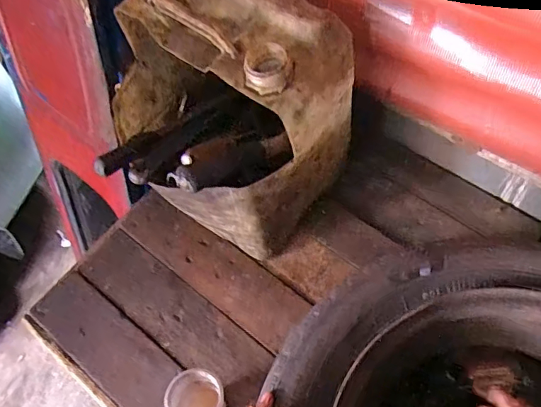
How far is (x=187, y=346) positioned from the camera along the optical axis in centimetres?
72.5

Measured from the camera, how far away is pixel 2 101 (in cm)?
130.0

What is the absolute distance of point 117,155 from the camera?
2.139 feet

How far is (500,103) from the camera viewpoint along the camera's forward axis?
0.63m

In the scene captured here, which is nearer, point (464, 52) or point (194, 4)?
point (464, 52)

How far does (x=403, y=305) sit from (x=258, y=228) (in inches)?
9.34

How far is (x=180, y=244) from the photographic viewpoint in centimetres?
82.5

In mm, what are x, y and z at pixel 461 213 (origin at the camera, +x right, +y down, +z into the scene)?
(307, 16, 794)

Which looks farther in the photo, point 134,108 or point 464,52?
point 134,108

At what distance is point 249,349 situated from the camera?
0.71 metres

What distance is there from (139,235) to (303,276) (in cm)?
28.9

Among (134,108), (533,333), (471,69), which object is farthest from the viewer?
(134,108)

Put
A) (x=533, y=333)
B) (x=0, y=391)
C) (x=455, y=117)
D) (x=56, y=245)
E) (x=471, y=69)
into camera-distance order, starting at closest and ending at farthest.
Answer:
(x=533, y=333), (x=471, y=69), (x=455, y=117), (x=0, y=391), (x=56, y=245)

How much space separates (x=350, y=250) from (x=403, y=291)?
0.23 m

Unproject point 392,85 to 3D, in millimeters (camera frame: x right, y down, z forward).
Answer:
(170, -161, 702)

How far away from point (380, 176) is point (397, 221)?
0.269ft

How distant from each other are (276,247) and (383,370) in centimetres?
28.9

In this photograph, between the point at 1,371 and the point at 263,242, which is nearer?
the point at 263,242

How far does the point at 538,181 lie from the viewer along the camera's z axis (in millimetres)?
686

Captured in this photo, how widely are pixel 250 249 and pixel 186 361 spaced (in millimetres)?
187

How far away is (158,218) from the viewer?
33.99 inches

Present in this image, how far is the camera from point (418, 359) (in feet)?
1.79

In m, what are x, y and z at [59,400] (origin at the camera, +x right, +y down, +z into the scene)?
(-0.607, 0.569, 1.438)
